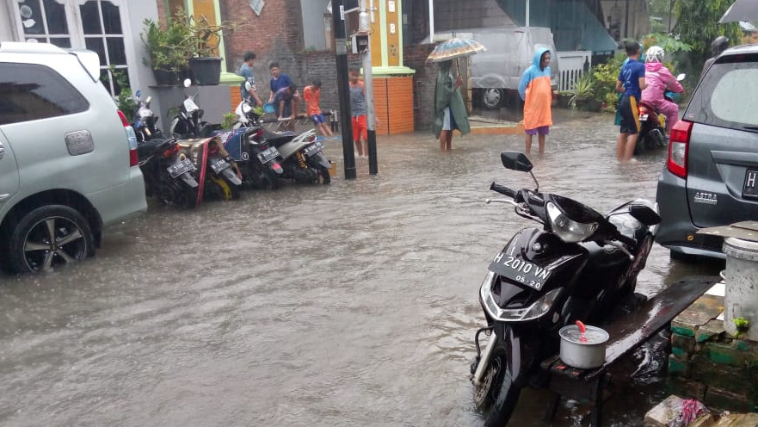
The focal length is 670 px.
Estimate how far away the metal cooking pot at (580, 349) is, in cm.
298.6
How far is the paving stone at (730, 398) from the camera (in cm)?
322.3
